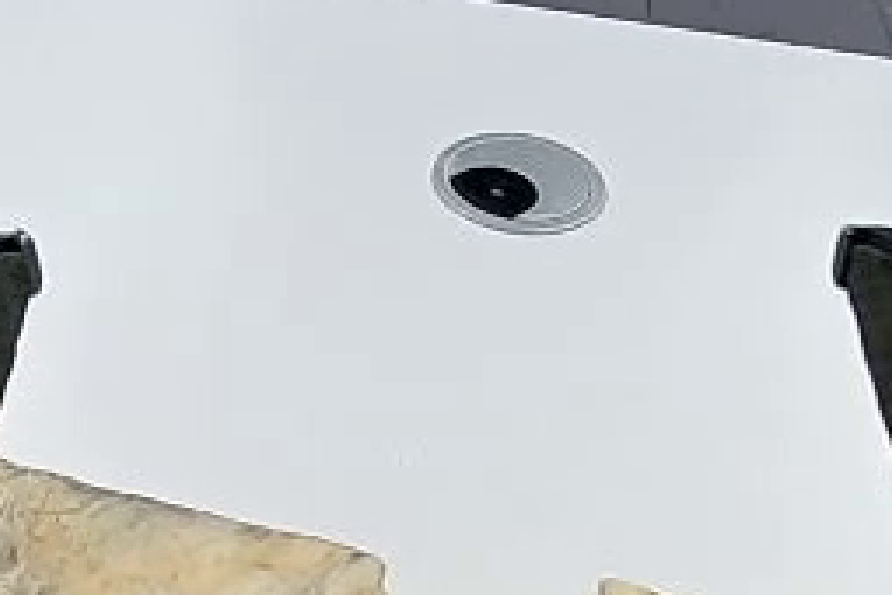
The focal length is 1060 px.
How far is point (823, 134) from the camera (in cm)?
40.1
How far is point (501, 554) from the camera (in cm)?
24.2
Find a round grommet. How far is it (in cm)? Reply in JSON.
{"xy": [519, 183], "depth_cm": 36.1}
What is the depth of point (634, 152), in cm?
38.1
